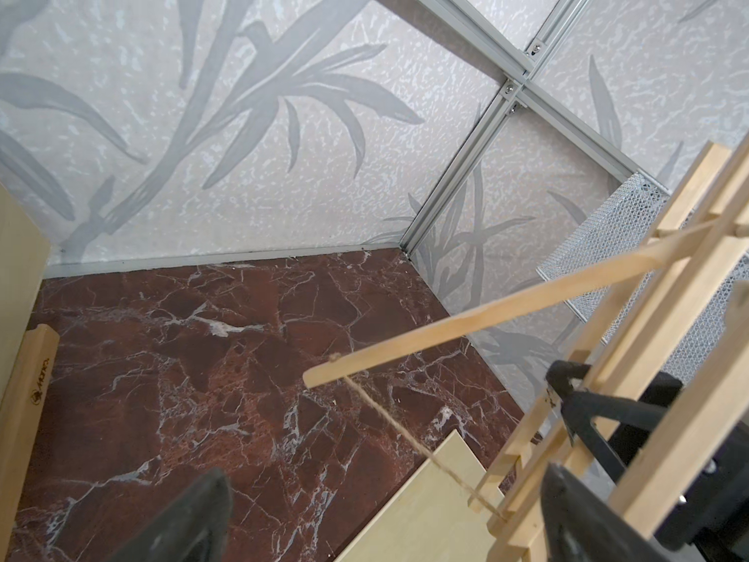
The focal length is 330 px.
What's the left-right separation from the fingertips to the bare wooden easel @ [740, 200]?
0.166 metres to the right
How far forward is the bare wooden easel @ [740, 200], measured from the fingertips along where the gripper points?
About 0.094 metres
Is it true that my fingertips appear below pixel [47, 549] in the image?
No
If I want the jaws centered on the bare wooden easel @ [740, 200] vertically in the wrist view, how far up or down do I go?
0.055 metres up
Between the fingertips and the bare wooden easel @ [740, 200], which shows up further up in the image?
The bare wooden easel @ [740, 200]
